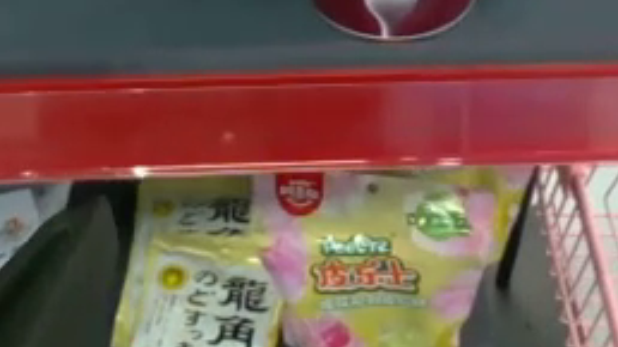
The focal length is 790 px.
Q: Tell me if the spot at pixel (346, 139) is nearer to the camera than 60 cm.
A: Yes
B: No
A: A
Q: Tell me if the spot at pixel (226, 120) is nearer to the camera than 61 cm.
A: No
B: Yes
A: B
Q: Tell me if the spot at pixel (161, 230) is nearer to the camera than 100 cm.
A: Yes
B: No
A: A
Q: Tell me if the spot at pixel (197, 20) is nearer to the camera than 18 cm.
A: No
B: Yes
A: A
Q: Tell me if the spot at pixel (501, 37) is nearer to the camera than 23 cm.
A: No
B: Yes
A: A
Q: Tell me if the spot at pixel (480, 309) is nearer to the camera than 100 cm.
A: No
B: Yes
A: B
